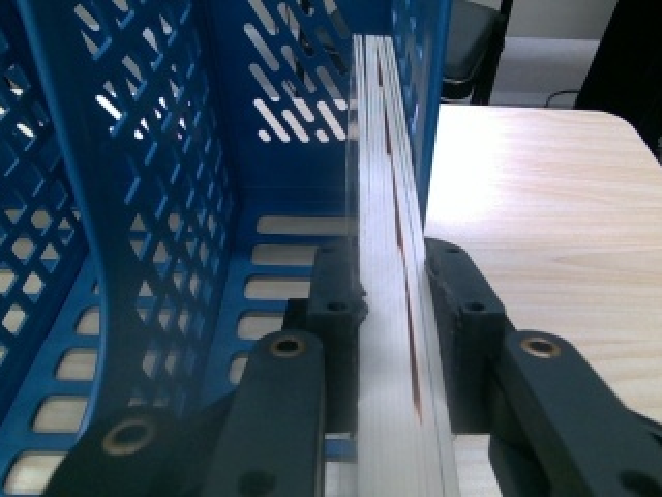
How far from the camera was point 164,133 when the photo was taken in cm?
16.2

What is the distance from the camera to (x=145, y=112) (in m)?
0.147

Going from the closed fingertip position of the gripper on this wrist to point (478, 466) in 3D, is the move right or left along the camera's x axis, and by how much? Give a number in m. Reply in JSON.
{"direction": "right", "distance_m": 0.051}

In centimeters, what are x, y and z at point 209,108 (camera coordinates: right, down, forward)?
(-5.7, -6.6, 21.3)

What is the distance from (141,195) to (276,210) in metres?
0.142

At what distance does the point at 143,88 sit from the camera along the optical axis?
0.145 m

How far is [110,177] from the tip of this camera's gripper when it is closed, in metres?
0.080

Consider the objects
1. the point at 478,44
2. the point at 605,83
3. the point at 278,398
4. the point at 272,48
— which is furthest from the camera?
the point at 605,83

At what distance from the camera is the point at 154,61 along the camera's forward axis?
0.153m

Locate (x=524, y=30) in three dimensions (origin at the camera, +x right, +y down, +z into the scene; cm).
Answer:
(76.4, -86.3, 173.9)

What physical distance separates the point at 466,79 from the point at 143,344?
0.898 meters

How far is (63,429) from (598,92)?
1.675 meters

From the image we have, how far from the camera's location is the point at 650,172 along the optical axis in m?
0.327

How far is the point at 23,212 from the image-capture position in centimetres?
21.3

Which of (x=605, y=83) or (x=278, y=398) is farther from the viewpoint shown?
(x=605, y=83)

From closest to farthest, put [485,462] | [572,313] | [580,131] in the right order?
1. [485,462]
2. [572,313]
3. [580,131]

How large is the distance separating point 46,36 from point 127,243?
5.9 cm

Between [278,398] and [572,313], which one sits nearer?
[278,398]

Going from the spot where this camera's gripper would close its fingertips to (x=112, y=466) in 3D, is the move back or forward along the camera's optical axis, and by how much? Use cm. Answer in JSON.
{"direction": "back", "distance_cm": 5.8}

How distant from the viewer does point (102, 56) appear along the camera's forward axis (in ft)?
0.391

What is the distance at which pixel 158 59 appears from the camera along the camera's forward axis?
0.510ft

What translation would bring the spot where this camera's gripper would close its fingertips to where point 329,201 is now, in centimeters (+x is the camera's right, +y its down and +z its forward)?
(-1.3, -3.6, 17.7)

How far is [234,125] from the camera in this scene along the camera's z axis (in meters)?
0.244

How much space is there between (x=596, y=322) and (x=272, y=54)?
0.221m

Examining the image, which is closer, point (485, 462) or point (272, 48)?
point (485, 462)

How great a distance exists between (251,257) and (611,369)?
0.660 ft

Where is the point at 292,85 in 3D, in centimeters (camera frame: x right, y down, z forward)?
(-1.9, -8.3, 23.0)
